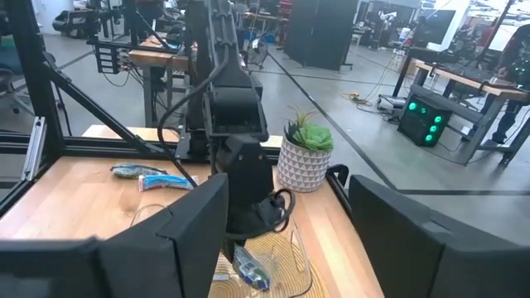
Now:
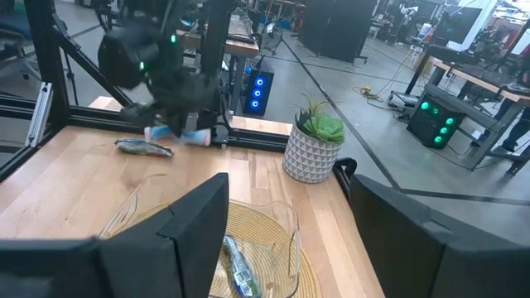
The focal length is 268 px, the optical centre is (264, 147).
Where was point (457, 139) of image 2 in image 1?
[447, 136]
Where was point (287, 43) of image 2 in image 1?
[274, 56]
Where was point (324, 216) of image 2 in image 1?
[320, 223]
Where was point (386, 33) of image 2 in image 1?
[368, 39]
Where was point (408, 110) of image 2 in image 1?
[397, 112]
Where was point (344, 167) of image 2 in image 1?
[336, 174]
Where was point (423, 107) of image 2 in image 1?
[411, 107]
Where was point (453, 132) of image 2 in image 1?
[442, 129]
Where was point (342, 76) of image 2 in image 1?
[330, 84]
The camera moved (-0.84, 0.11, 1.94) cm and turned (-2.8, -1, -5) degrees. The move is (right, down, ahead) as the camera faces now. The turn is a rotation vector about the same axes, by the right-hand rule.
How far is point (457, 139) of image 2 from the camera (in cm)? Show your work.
In image 1: (447, 136)
Lens distortion: small
Corrected for the turn = (447, 136) rotated by (2.8, 1, 5) degrees = (455, 139)
Disparity in x = 455 - 457 = -2 px, too small to triangulate
Estimated depth ≈ 340.3 cm
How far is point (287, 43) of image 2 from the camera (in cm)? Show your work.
In image 1: (274, 56)
Lens distortion: small
Corrected for the turn = (274, 56) rotated by (2.8, 1, 5) degrees = (288, 43)
Disparity in x = 288 - 287 = 1 px, too small to triangulate
Estimated depth ≈ 588.7 cm
